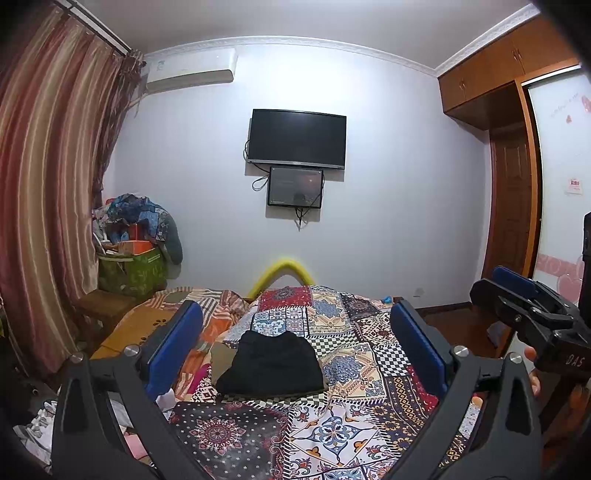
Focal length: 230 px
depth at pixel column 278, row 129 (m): 1.5
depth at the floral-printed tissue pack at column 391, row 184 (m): Not found
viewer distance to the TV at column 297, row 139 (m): 1.6
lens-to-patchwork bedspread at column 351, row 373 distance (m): 0.5
